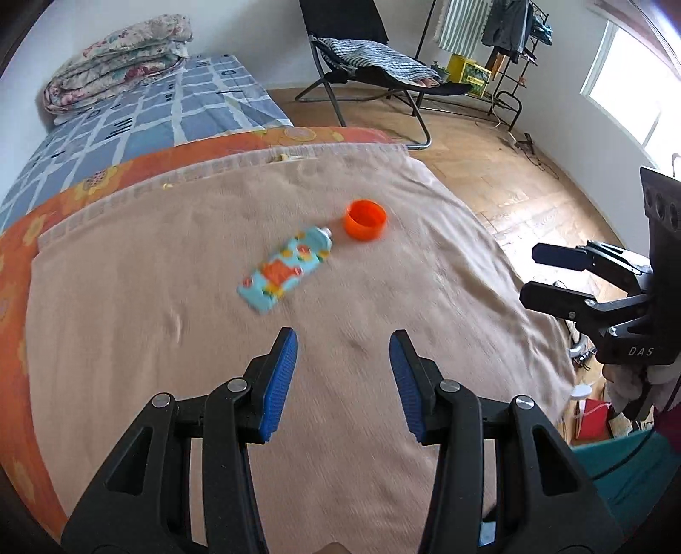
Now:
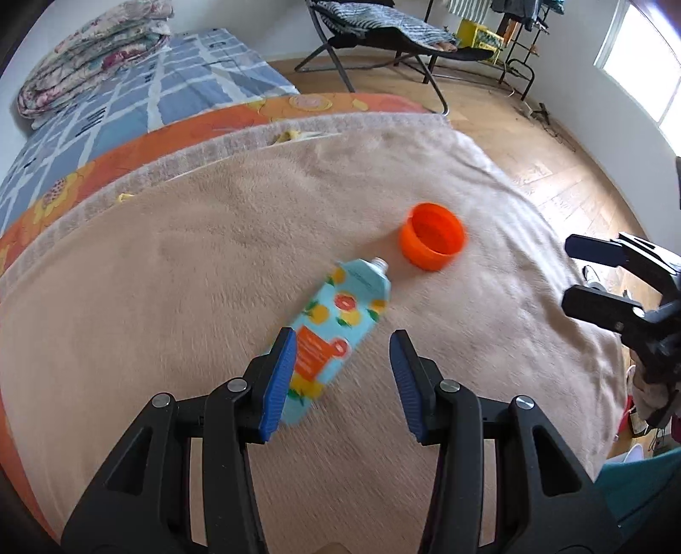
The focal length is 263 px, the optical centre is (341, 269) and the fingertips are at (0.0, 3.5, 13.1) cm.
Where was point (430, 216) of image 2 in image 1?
[363, 207]
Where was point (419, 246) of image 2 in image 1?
[355, 226]
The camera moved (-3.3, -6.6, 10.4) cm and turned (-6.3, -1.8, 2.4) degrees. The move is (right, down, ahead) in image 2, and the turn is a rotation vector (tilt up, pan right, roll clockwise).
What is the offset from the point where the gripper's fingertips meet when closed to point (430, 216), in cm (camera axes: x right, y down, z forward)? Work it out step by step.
Match in image 1: (363, 207)
Lens distortion: small
Without the rotation = (363, 207) rotated by (6.3, 1.8, -2.4) degrees = (369, 174)
Disparity in x = 369 − 430 = -61 px
Pixels from centre = 369 − 341 = 28 px
Depth = (focal length × move right − pixels from centre × move ahead) / disparity = (263 × (-3.3) − 28 × 10.4) / (-61) = (-867.9 − 291.2) / (-61) = -1159.1 / (-61) = 19.0 cm
Right of the camera ≈ 6.8 cm
Down from the camera ≈ -4.0 cm
From the fingertips = (right, down, depth) − fingertips = (6.8, -4.0, 19.0) − (0.0, 3.5, 13.1) = (6.8, -7.5, 5.9) cm
Between the fingers? no
